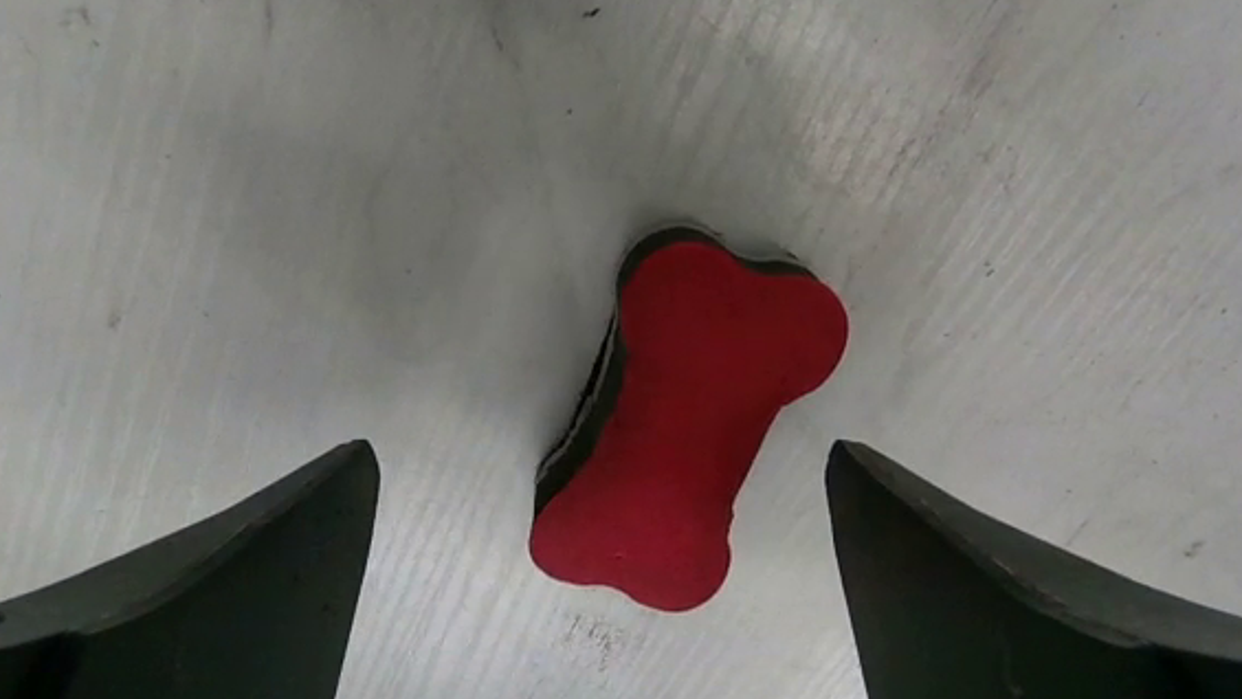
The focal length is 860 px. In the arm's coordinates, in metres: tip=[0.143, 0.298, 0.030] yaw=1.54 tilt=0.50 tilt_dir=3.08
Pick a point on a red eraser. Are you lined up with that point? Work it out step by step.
Red eraser: at (691, 414)
Where the gripper would land: (598, 450)
Error right in the image ≈ 0.017 m
Error up in the image ≈ 0.008 m
Image right, in the arm's axes = (cos(yaw), sin(yaw)) = (cos(1.54), sin(1.54)) = (0.031, 1.000)
Image up, in the arm's axes = (-sin(yaw), cos(yaw)) = (-1.000, 0.031)
Move = error right × image right + error up × image up = 0.017 × (0.031, 1.000) + 0.008 × (-1.000, 0.031) = (-0.007, 0.017) m
Goal = tip + move = (0.143, 0.298) + (-0.007, 0.017) = (0.136, 0.315) m
Distance to move = √((-0.007)² + 0.017²) = 0.018 m
Lined up (within 0.02 m)? 0.018 < 0.02, so yes
